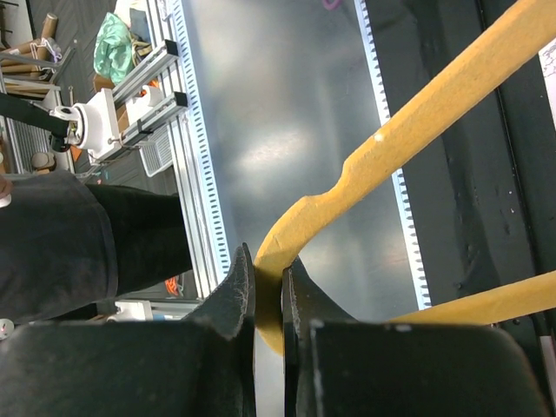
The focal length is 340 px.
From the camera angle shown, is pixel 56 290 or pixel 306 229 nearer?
pixel 306 229

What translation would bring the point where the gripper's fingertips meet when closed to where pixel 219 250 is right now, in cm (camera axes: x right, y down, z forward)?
(-11.1, 6.1, 52.1)

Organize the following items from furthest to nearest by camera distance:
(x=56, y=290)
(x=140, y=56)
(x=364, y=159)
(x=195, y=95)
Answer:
(x=140, y=56) > (x=56, y=290) > (x=195, y=95) > (x=364, y=159)

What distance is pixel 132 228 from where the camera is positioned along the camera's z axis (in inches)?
36.82

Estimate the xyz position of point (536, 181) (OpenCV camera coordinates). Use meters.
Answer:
(0.266, -0.029, 0.344)

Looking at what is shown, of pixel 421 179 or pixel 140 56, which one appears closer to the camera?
pixel 421 179

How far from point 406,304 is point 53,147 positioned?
84.3cm

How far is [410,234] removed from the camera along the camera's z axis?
0.426 metres

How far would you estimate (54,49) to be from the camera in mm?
3044

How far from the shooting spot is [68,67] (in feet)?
9.711

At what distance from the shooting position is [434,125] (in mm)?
91

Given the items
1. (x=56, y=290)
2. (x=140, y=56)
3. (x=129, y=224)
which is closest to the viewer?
(x=56, y=290)

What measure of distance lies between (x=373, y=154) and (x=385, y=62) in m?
0.383

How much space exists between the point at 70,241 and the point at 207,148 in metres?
0.440

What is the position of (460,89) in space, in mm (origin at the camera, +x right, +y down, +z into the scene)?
(47, -31, 87)

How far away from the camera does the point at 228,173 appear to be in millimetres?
631

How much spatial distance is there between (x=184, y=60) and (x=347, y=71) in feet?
1.222

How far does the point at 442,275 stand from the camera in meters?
0.406

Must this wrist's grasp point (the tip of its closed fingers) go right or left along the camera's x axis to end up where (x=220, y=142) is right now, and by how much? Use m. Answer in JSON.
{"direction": "left", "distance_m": 0.103}

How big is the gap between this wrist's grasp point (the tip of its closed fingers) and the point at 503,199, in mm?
323

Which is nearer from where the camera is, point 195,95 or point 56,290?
point 195,95

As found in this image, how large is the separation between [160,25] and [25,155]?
2921mm

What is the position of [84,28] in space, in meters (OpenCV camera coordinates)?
(-1.527, -1.442, 2.675)

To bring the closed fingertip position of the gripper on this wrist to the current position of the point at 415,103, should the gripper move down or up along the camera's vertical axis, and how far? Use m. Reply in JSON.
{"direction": "up", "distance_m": 0.049}

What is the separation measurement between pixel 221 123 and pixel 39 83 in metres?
3.382

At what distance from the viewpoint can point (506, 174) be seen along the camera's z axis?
0.355m

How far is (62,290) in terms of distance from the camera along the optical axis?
80.2cm
